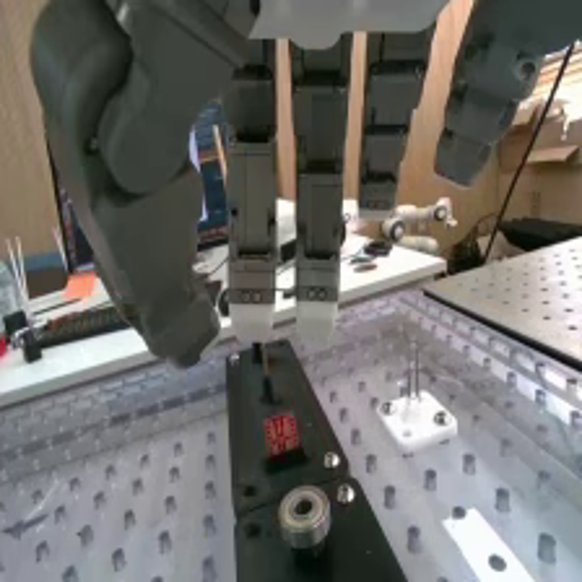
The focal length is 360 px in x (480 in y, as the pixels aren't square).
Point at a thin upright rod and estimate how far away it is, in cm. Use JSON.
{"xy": [266, 378], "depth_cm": 29.1}
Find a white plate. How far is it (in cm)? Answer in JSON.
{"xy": [417, 422], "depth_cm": 22.5}
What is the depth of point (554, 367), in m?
0.257
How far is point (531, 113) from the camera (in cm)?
261.6
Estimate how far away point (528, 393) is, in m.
0.239
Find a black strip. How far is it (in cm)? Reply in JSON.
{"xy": [357, 552], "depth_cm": 15.7}
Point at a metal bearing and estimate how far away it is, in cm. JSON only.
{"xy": [305, 515], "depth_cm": 15.8}
